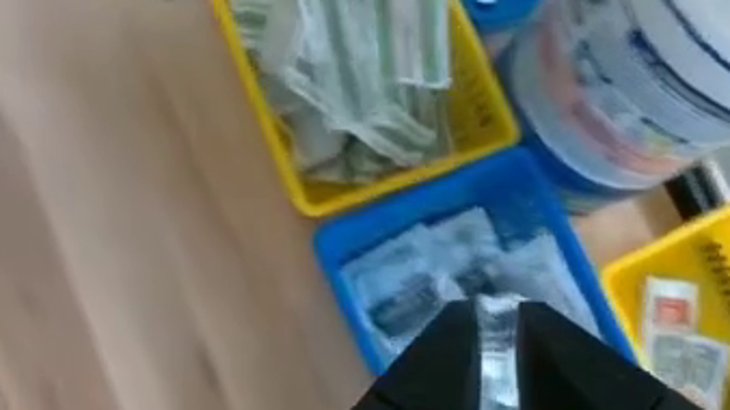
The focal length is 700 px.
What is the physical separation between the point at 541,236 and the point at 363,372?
110 millimetres

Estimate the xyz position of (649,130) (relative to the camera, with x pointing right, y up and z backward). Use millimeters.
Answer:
(112, 29, -264)

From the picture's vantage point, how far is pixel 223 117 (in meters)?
0.367

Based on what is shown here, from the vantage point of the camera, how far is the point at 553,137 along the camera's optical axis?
0.311 metres

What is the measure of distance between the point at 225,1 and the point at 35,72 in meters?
0.103

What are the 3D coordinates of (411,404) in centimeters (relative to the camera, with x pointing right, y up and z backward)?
(0.5, -2.0, -7.0)

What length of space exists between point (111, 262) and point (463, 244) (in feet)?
0.560

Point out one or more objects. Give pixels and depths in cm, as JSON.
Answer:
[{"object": "blue bin", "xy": [381, 285], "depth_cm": 33.6}, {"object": "white packet", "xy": [495, 326], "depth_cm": 31.7}]

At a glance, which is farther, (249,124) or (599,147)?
(249,124)

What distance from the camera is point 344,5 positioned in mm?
328

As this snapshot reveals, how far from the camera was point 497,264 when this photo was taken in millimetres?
346

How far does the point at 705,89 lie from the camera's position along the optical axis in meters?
0.229

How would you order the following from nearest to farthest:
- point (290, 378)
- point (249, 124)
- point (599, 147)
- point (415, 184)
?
point (599, 147) → point (415, 184) → point (290, 378) → point (249, 124)

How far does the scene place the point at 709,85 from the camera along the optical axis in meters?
0.227

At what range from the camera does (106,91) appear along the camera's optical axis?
14.11 inches

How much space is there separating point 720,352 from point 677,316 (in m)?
0.031

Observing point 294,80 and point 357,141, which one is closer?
point 294,80

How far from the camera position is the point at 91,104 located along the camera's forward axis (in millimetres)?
355
